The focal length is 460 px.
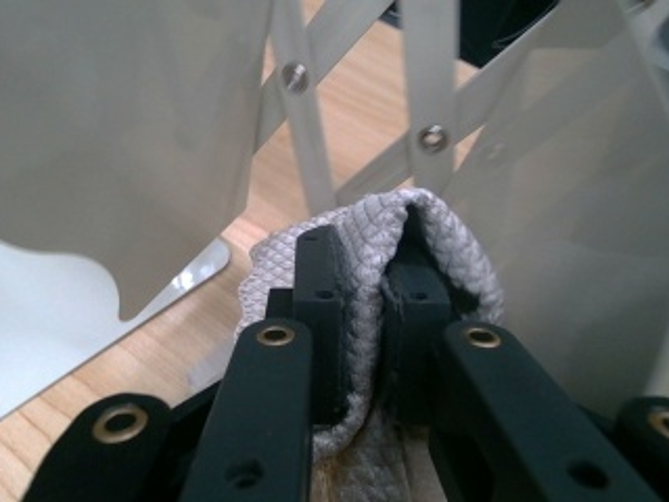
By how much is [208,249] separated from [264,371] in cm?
15.9

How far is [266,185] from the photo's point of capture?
0.815ft

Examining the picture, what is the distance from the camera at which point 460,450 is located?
0.234ft

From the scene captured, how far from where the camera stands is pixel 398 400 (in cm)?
8.2

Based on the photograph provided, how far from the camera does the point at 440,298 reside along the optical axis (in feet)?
0.264

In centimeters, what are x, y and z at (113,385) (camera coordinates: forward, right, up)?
(17.0, -8.5, -5.2)

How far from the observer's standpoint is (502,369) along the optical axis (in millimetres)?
65

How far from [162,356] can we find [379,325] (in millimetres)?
124

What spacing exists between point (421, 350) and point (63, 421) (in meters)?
0.145

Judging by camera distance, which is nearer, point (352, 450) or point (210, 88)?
point (352, 450)

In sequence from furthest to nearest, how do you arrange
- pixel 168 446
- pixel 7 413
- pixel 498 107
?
1. pixel 7 413
2. pixel 498 107
3. pixel 168 446

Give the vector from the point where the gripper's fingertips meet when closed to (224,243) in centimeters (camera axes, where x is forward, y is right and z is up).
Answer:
(10.6, -5.7, 1.2)

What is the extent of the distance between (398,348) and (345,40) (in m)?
0.095

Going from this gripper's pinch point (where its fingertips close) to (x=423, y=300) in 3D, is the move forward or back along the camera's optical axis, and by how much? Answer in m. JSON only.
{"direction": "back", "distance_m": 0.031}

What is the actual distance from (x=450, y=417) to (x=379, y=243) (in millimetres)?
36

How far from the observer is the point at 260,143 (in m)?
0.175

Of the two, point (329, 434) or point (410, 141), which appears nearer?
point (329, 434)

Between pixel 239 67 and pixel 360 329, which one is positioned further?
pixel 239 67

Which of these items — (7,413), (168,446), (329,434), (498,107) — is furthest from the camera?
(7,413)

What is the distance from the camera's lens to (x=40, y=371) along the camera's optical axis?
166 mm

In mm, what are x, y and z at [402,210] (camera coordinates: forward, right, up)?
(95, 14, 8)

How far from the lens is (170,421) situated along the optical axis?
2.34 inches

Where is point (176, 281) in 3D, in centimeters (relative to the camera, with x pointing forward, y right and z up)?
(20.0, -7.1, -1.4)

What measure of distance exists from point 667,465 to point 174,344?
6.62 inches

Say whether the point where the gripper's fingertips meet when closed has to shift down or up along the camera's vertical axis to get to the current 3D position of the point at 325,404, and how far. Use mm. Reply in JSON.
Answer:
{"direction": "down", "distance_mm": 19}

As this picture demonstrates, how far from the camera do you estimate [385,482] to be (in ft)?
0.290

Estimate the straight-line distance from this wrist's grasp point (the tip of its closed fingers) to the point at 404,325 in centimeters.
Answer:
3.5
